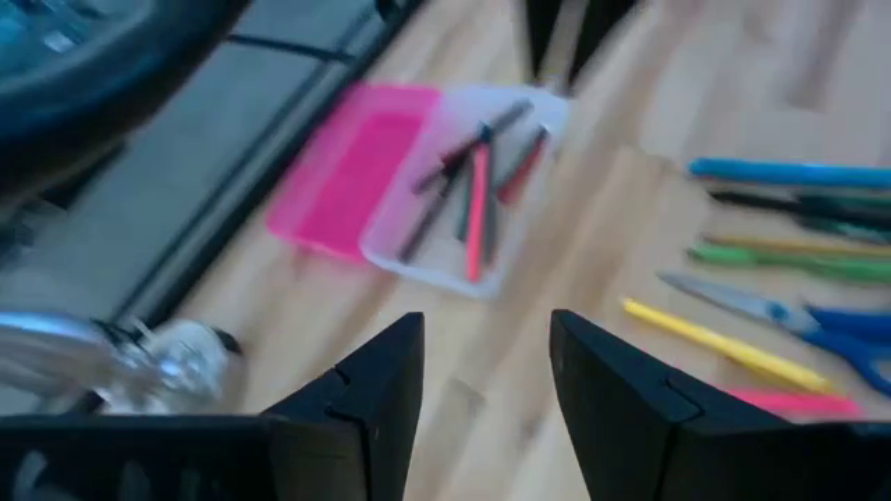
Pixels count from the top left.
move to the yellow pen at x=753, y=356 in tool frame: 19.4 cm right, 11.1 cm down, 16.2 cm forward
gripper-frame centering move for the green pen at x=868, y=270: 27.4 cm right, 5.8 cm down
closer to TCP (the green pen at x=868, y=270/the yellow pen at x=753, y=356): yellow pen
